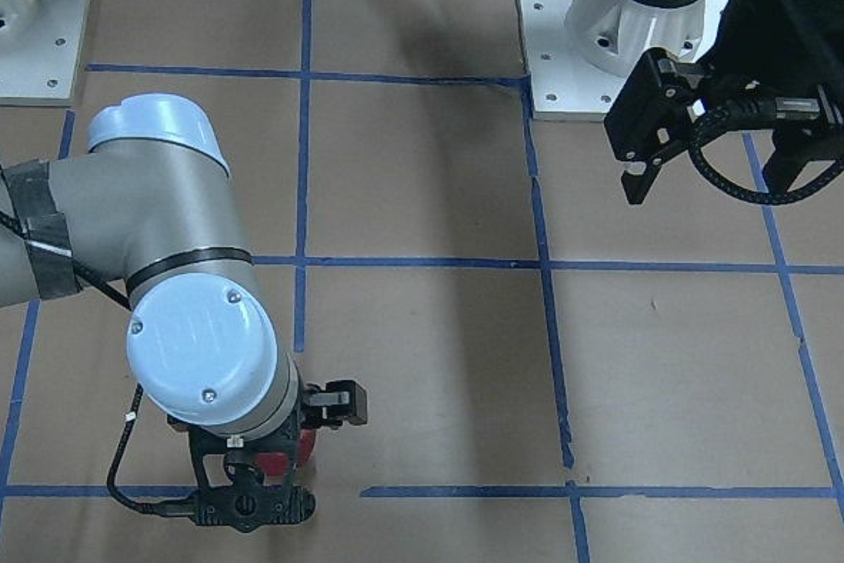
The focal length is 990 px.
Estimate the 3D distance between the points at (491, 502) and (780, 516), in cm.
25.1
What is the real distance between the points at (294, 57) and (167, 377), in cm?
67.0
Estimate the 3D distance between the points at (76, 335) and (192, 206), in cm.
40.1
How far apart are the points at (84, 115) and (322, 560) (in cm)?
54.5
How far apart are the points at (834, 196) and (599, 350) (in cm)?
33.0
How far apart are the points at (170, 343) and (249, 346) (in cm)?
4.1
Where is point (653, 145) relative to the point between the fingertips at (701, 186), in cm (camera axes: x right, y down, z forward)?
-4.5, -1.4, -5.6
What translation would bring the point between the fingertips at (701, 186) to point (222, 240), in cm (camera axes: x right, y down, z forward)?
-28.5, 3.6, -3.5
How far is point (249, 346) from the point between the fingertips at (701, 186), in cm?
29.2
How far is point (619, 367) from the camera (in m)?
0.93
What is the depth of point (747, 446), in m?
0.90
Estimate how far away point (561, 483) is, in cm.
86.8
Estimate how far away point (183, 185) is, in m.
0.56
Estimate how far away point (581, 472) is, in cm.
87.3
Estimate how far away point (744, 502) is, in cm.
86.9
